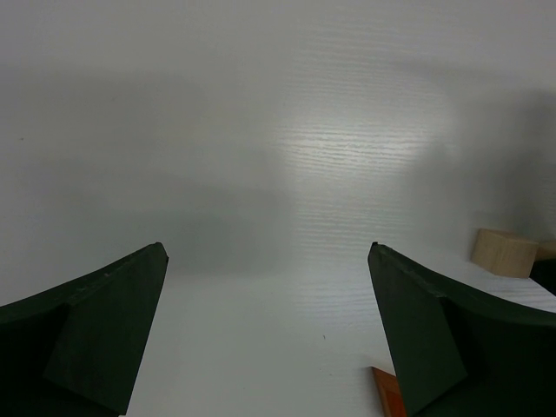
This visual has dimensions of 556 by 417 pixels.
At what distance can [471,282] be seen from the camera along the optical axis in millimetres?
285

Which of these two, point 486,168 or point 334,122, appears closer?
point 334,122

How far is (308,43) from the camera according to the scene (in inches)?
9.11

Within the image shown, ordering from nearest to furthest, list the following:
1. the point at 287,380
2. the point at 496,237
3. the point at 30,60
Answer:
the point at 30,60
the point at 496,237
the point at 287,380

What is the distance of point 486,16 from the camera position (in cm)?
24.1

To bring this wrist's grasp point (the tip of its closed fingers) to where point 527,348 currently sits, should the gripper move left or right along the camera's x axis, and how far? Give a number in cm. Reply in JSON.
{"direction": "right", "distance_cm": 4.6}

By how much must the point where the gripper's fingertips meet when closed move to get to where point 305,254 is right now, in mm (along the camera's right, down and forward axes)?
(25, 16, 114)

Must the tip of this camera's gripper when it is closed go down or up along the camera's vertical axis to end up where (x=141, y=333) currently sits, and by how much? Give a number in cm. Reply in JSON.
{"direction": "down", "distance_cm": 2.7}

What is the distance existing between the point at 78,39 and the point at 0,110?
0.069m

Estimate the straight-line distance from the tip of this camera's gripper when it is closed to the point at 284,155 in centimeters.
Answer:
11.2

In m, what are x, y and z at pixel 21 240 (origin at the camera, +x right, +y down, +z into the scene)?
(-0.183, 0.022, 0.237)

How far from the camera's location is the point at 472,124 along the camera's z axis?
25.6 centimetres

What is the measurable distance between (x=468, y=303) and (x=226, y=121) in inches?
7.72

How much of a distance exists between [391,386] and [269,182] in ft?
0.638

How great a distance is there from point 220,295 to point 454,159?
20.9 centimetres

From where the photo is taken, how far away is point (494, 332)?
0.062 meters

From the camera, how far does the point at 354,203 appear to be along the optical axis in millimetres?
259

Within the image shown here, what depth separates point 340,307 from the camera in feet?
0.906

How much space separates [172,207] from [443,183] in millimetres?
206

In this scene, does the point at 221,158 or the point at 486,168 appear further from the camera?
the point at 486,168

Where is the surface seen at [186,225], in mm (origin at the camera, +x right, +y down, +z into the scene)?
(-69, 12, 248)

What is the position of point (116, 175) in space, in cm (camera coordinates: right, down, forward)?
(-11.4, -2.4, 23.5)

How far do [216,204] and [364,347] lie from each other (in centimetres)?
17.3

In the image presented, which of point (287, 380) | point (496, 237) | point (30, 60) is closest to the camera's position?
point (30, 60)

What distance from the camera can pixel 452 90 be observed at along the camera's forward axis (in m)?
0.249

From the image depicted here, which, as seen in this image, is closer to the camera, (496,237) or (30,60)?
(30,60)

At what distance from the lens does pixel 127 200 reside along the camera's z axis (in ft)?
0.786
